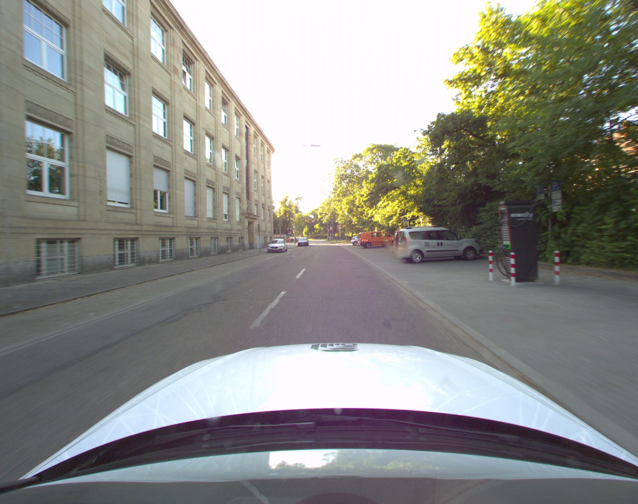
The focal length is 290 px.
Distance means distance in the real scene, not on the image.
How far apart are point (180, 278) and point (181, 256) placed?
815 cm

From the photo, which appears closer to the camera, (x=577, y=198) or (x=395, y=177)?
(x=577, y=198)

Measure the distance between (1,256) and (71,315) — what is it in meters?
5.23

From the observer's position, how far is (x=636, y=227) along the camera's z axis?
8.03 m

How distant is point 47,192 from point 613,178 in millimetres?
19599

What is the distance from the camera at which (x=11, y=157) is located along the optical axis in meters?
9.32

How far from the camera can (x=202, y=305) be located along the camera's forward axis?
274 inches

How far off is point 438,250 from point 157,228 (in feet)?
51.2

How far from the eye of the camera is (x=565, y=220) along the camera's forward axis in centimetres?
1099

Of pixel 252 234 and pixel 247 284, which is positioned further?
pixel 252 234

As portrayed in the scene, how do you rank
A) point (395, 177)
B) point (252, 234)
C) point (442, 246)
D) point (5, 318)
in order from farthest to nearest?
point (252, 234) > point (395, 177) > point (442, 246) > point (5, 318)

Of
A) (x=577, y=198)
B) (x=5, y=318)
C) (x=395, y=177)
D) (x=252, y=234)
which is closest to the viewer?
(x=5, y=318)

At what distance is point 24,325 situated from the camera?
5.72 metres

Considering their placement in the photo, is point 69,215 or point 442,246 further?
point 442,246

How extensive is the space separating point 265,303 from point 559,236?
1185cm

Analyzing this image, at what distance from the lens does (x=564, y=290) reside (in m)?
6.70

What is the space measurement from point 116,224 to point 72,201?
2.25 m

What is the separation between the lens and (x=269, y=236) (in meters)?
42.3

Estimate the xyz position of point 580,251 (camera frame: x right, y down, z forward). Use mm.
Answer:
(9704, -25, 10193)

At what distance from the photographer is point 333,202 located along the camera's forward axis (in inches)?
2424

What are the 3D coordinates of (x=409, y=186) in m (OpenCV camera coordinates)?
(9.57, -6.90, 29.47)

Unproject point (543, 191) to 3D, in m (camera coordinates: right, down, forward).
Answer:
(9.34, -2.51, 11.34)

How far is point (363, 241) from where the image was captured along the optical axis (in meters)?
33.8
